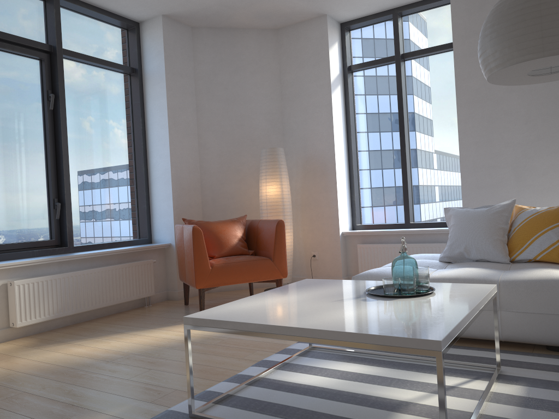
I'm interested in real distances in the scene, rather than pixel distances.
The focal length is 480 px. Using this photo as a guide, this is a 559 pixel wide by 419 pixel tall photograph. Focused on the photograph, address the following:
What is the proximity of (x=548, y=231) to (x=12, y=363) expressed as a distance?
3.56m

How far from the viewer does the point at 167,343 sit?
3.37 metres

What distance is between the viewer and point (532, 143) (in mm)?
4278

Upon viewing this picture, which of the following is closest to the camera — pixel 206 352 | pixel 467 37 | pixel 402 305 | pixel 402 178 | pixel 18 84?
pixel 402 305

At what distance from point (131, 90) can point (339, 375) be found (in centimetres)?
400

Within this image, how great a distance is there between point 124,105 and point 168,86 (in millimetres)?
532

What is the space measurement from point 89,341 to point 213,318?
1953mm

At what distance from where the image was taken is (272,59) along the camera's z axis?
5.65 metres

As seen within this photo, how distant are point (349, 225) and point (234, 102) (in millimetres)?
1931

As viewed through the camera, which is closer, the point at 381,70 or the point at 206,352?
the point at 206,352

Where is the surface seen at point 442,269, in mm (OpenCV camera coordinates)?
(1138, 416, 3371)

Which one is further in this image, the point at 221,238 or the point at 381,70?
the point at 381,70

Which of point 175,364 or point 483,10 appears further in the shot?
point 483,10

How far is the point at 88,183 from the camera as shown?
15.6ft

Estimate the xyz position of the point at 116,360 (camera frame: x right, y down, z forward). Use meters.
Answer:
(-1.02, 0.95, 3.02)

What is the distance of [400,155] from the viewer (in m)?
5.27

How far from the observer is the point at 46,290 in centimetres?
389

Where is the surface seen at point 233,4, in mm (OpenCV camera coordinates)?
(-470, -2088, 4931)

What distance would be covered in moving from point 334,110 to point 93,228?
283 centimetres

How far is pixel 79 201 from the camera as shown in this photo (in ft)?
15.3

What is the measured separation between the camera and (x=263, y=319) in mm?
1932

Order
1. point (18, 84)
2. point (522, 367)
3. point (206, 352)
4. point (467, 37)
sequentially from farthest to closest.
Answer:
point (467, 37) → point (18, 84) → point (206, 352) → point (522, 367)

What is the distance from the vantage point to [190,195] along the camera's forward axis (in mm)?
5300
